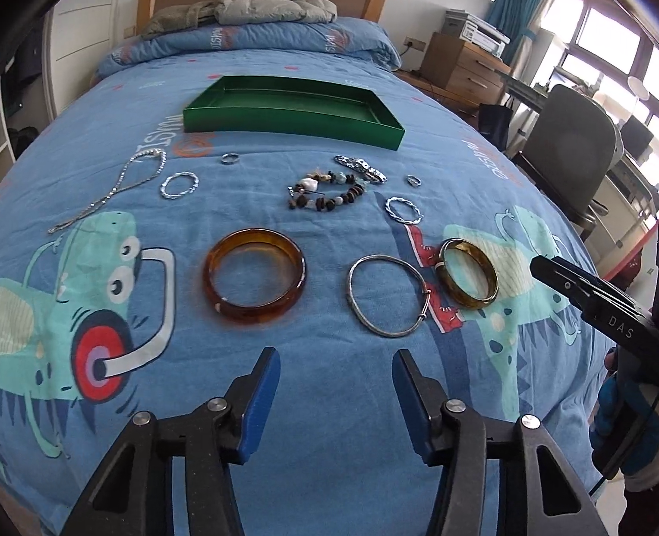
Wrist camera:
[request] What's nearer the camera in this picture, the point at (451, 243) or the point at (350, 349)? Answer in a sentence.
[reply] The point at (350, 349) is closer to the camera.
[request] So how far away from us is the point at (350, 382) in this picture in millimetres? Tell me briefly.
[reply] Maybe 157 mm.
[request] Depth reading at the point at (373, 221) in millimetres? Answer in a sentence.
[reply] I'd say 238 mm.
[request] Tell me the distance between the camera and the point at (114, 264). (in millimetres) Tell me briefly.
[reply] Approximately 166 mm.
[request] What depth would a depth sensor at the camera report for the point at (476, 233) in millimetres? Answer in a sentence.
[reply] I'd say 270 mm.
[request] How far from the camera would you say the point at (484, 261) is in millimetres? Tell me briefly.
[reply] Roughly 243 mm.
